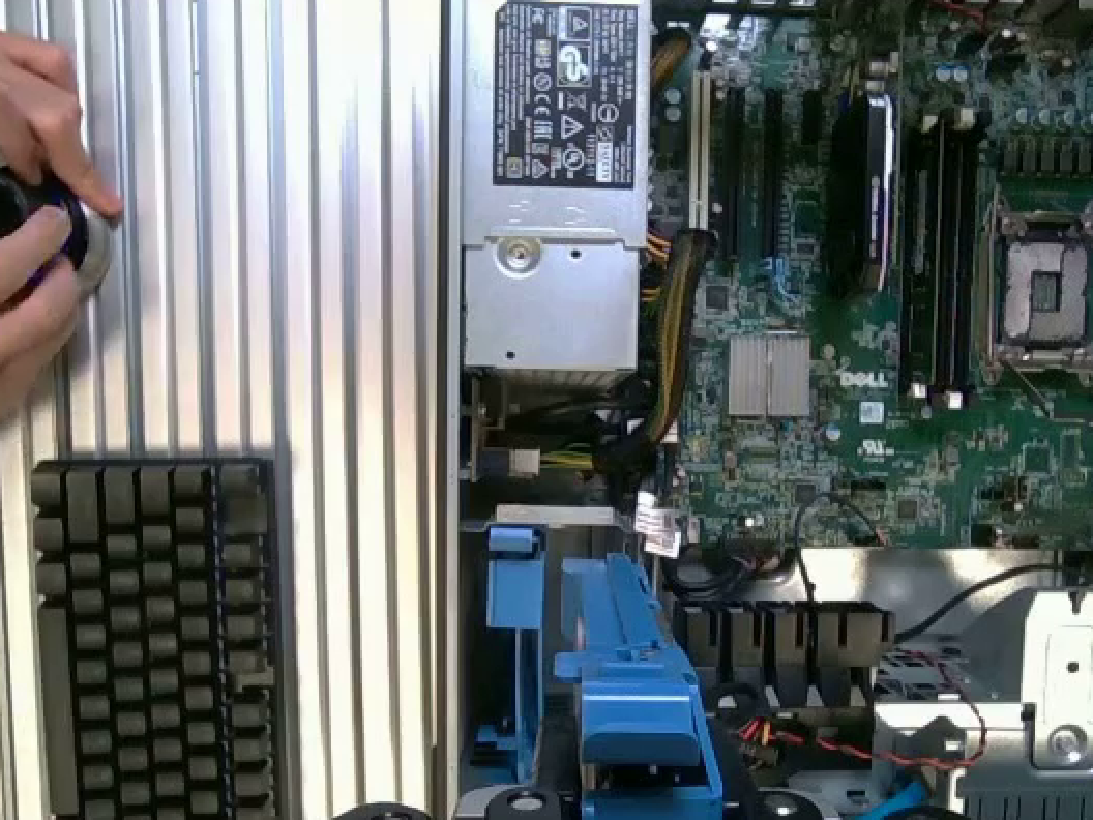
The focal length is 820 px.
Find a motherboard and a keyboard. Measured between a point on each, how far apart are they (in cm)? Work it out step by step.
Motherboard: pixel (949, 338), depth ≈ 43.9 cm
Keyboard: pixel (156, 568), depth ≈ 42.6 cm
Difference in the image plane ≈ 44.1 cm
Depth difference = 43.9 - 42.6 = 1.3 cm
Distance = √(difference in the image plane² + depth difference²) = √(44.1² + 1.3²) = 44.1 cm
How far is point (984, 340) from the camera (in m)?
0.45
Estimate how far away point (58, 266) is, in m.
0.40
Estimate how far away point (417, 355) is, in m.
0.46
